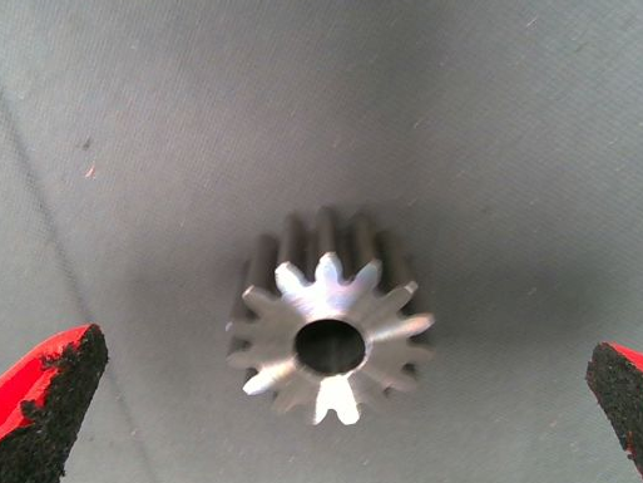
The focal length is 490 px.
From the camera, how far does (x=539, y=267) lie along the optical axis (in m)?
0.118

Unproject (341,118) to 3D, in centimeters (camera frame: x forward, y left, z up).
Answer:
(10.2, -0.4, 2.6)

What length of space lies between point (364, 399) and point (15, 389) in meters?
0.064

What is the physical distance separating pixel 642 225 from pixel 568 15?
0.051 m

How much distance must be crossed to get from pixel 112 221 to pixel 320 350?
0.056m

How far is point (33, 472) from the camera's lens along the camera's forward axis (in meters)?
0.067

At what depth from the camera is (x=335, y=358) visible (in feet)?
0.334

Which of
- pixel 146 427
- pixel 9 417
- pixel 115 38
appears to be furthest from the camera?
pixel 146 427

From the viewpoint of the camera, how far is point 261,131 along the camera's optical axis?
0.103 m

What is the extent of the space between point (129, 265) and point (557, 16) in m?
0.107

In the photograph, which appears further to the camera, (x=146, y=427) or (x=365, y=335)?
(x=146, y=427)

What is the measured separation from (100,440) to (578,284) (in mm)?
140

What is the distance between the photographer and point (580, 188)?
110mm

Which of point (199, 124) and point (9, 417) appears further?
point (199, 124)

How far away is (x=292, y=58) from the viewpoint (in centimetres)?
9.6

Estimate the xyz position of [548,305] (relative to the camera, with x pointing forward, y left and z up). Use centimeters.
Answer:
(12.3, -5.7, -1.6)

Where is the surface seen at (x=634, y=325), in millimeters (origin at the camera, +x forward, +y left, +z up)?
(126, -80, -21)

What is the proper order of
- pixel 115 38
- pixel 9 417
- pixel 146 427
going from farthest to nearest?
pixel 146 427 > pixel 115 38 > pixel 9 417

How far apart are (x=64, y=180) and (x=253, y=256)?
46mm

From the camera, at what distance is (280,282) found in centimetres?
8.9

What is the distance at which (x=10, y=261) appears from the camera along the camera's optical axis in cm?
11.6

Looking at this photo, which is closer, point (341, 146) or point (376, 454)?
point (341, 146)

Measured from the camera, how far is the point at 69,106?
0.100 meters
